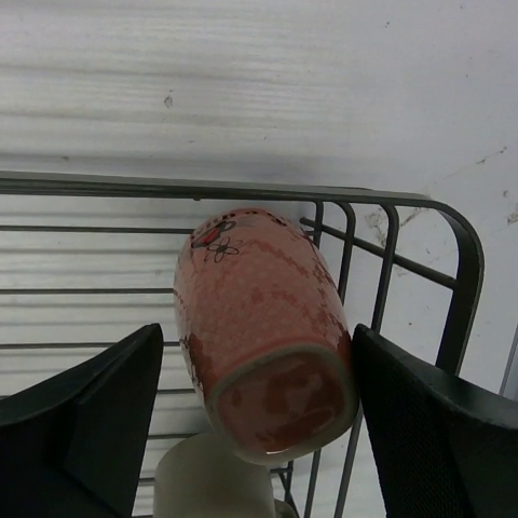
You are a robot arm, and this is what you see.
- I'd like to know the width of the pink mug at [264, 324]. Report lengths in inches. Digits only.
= 2.0
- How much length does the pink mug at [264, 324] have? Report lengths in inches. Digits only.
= 3.5
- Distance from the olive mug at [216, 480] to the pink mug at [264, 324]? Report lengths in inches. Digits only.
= 5.1
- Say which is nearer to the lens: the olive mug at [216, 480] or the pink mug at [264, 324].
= pink mug
